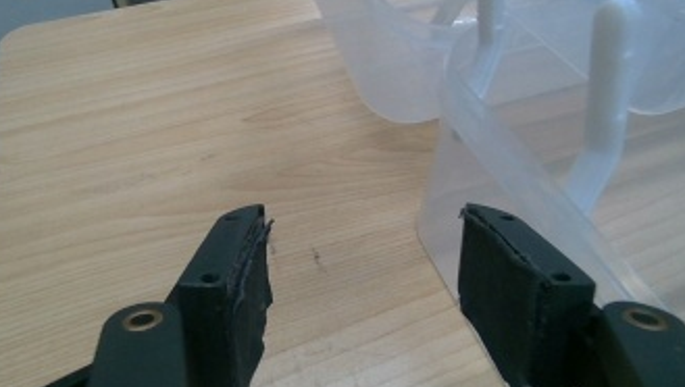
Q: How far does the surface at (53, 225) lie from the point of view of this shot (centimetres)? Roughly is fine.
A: About 25 centimetres
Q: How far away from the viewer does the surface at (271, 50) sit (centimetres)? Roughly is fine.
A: About 36 centimetres
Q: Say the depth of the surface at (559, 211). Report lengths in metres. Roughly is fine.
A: About 0.14 metres
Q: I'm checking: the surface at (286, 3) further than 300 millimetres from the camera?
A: Yes
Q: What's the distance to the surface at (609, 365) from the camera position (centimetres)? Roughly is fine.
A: About 6 centimetres
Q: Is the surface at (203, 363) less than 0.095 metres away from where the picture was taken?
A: Yes
